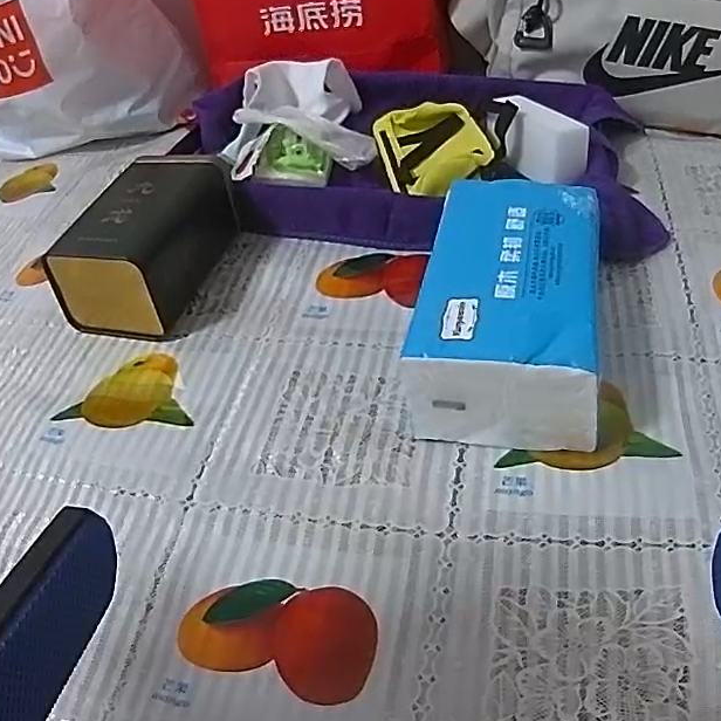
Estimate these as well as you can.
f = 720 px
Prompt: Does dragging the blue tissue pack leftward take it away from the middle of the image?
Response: no

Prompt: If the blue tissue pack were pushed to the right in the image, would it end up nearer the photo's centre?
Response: no

